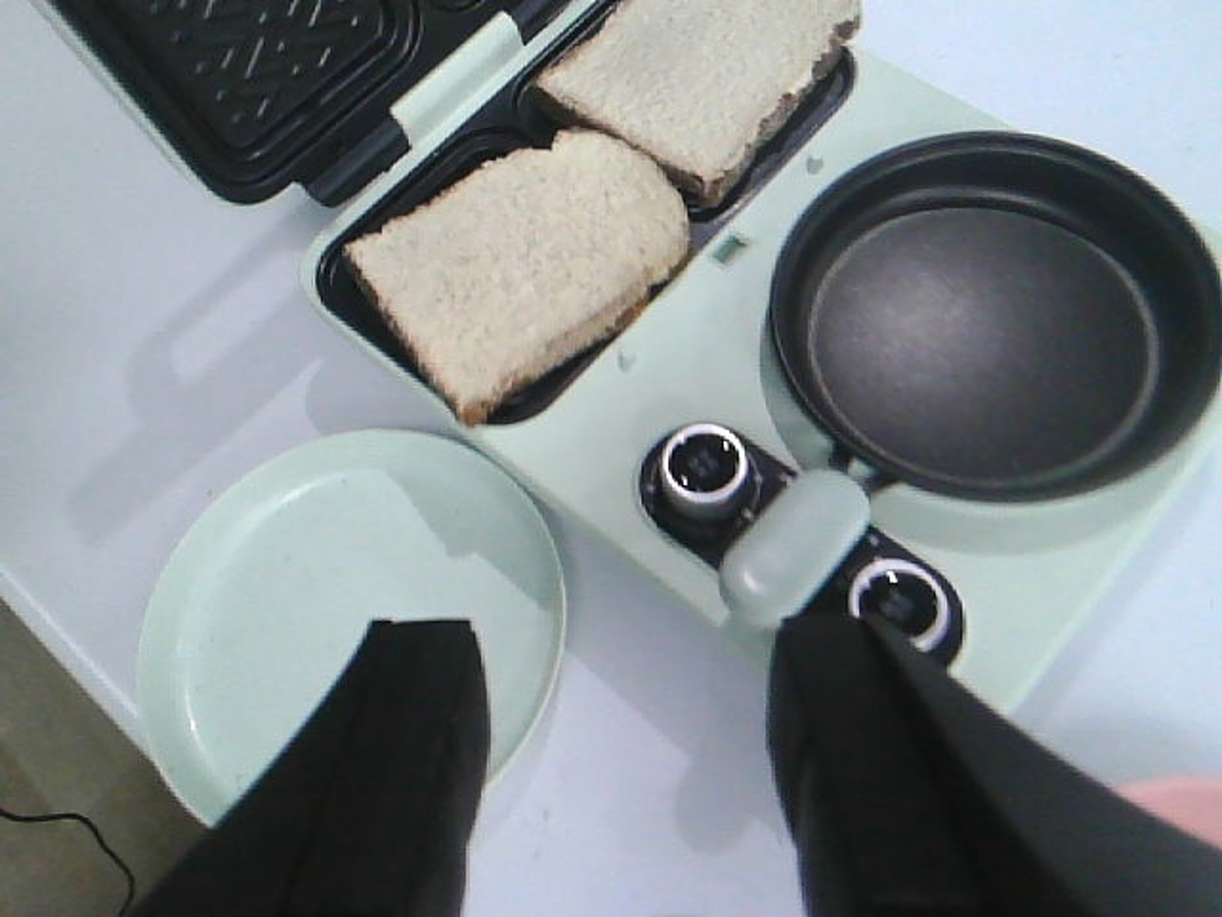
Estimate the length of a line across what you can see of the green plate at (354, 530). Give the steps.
Actual size ≈ 18.3 cm
Opposite edges: (139, 650), (562, 583)
Apparent size = sqrt((562 - 139)^2 + (650 - 583)^2) = 428 px
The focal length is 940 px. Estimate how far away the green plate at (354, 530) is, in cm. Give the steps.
Distance from the camera = focal length * actual size / apparent size = 940 * 18.3 / 428 = 40.2 cm
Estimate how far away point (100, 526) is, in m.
0.458
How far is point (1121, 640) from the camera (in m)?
0.382
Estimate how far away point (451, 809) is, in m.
0.095
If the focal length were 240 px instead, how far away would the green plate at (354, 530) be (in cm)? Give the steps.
Distance from the camera = focal length * actual size / apparent size = 240 * 18.3 / 428 = 10.3 cm
